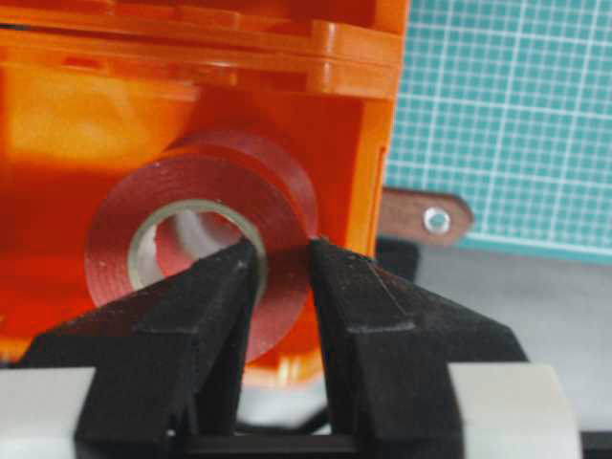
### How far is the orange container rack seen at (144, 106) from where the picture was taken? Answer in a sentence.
The camera is 24.3 centimetres from the orange container rack seen at (144, 106).

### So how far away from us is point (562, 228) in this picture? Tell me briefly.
Looks like 45.6 centimetres.

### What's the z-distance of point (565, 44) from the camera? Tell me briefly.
Looks like 42.6 centimetres.

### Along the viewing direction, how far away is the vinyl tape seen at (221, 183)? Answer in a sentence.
The vinyl tape seen at (221, 183) sits about 15.6 centimetres away.

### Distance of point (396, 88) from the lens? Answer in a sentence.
It's 20.4 centimetres away.

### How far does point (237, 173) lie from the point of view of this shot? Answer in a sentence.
It's 15.5 centimetres away.

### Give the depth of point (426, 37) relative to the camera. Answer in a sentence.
Its depth is about 43.6 centimetres.

